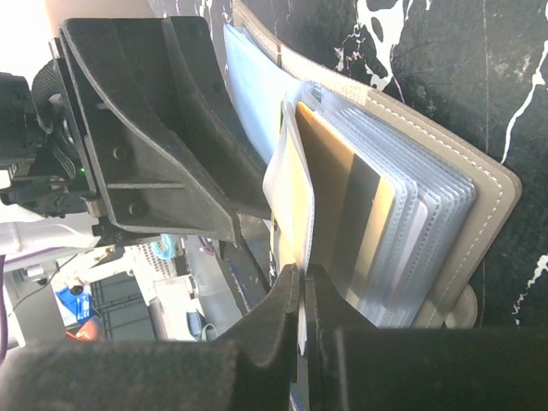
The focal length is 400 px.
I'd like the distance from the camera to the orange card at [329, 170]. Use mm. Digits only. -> 136
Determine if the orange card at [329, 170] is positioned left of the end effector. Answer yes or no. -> No.
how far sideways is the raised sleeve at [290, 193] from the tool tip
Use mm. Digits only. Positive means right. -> 1
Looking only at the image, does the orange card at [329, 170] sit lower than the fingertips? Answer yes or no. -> No.
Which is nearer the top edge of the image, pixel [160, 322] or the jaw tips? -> The jaw tips.
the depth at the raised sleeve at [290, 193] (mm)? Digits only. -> 141
